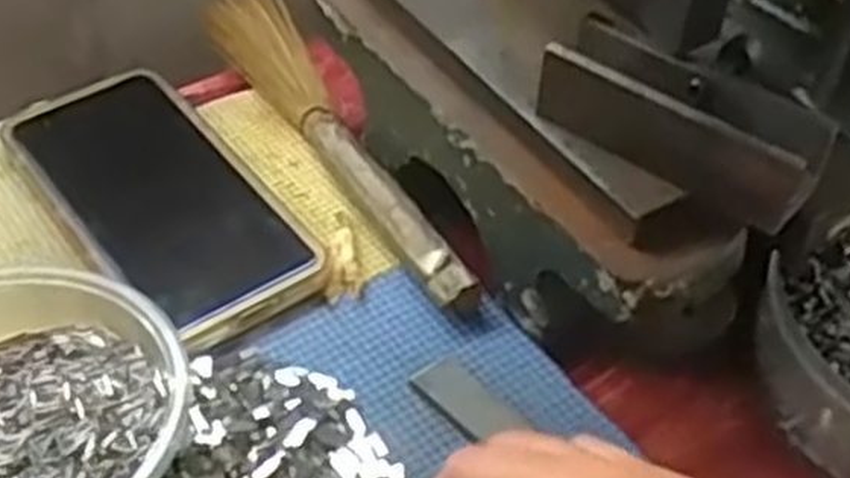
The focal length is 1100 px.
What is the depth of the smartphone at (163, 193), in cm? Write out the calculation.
Edges: (57, 96), (264, 321)
Real size across the line of sight ≈ 12.5 cm
Apparent size = √((264 - 57)² + (321 - 96)²) = 306 px
Depth = focal length × real size / apparent size = 1100 × 12.5 / 306 = 44.9 cm
